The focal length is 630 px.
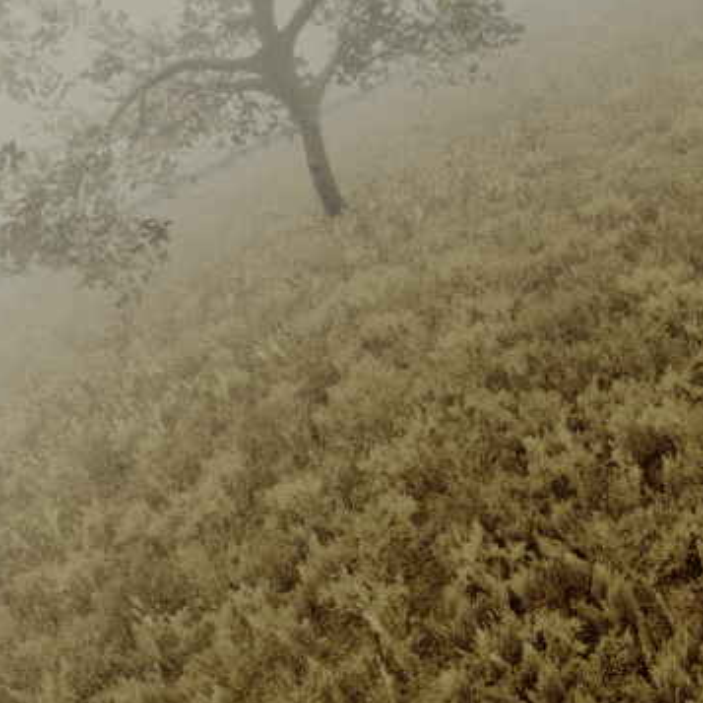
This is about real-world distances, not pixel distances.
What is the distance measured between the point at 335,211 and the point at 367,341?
17.6 feet

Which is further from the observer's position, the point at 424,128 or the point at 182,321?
the point at 424,128

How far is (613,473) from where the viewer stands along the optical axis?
4587 millimetres

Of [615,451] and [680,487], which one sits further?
[615,451]

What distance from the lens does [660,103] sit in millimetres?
10633

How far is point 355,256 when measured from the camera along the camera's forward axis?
10078mm

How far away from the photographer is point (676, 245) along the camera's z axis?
20.8ft

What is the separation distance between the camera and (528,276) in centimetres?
715

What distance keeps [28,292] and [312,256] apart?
42.6 ft

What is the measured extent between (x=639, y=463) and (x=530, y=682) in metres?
1.90

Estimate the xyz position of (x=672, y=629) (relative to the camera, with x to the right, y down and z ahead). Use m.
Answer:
(1.84, 1.57, 3.61)

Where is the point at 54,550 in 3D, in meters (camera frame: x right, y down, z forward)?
(-2.93, 1.94, 6.59)

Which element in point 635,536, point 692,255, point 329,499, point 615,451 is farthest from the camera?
point 692,255

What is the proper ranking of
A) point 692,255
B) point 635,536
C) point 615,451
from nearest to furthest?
point 635,536
point 615,451
point 692,255

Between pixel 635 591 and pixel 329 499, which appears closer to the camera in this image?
pixel 635 591

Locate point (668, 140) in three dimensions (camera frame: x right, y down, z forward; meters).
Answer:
(4.96, -3.30, 9.36)

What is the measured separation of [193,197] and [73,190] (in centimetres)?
1366

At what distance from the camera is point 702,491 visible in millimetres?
3949

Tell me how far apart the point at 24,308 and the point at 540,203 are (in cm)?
1439

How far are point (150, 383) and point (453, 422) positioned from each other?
508 cm

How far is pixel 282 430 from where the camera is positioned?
262 inches

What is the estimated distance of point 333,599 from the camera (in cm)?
461

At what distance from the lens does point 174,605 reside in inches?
216
